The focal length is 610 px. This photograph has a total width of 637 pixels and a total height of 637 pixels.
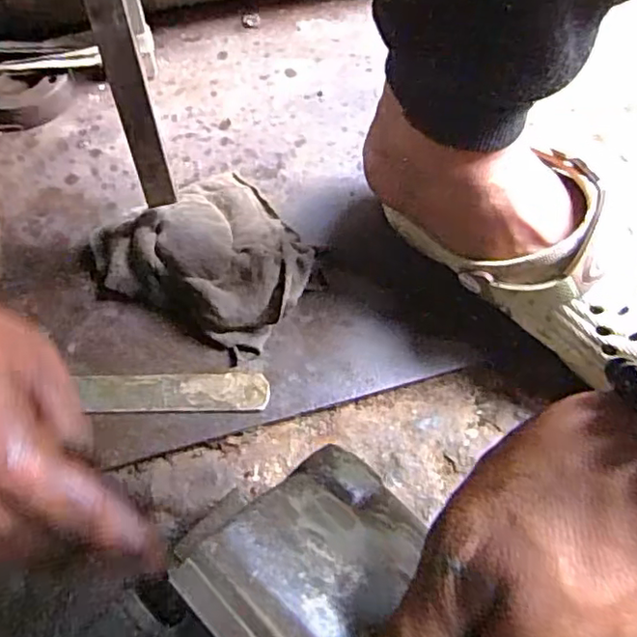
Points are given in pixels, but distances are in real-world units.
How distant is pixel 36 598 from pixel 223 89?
387 mm

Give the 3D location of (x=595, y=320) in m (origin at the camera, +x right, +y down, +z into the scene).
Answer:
(0.151, 0.001, 0.335)

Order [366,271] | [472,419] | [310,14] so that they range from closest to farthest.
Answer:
[472,419] → [366,271] → [310,14]

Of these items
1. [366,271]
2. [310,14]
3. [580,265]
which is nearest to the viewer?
[580,265]

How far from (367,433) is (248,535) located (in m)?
0.202

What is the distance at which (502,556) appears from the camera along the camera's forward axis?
0.130 m

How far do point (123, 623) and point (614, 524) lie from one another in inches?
10.33

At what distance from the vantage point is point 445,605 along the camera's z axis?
0.136 metres

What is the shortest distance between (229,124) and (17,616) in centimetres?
35.7

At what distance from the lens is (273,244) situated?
1.370ft

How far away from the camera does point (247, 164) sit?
18.13 inches

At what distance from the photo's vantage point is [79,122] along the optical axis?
48.4 centimetres

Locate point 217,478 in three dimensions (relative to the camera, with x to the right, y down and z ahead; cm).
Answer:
(-5.8, 9.2, 35.5)

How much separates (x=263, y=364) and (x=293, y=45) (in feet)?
0.990

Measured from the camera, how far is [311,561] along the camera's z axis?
171 millimetres

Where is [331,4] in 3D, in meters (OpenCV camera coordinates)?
(0.012, -0.285, 0.558)

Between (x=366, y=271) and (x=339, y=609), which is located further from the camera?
(x=366, y=271)

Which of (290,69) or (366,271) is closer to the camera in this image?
(366,271)

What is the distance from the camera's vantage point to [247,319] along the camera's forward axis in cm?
37.3

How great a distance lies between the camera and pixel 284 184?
449mm

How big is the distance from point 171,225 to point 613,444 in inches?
12.65

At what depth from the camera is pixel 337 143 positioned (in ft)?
1.545

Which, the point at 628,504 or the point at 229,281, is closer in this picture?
the point at 628,504
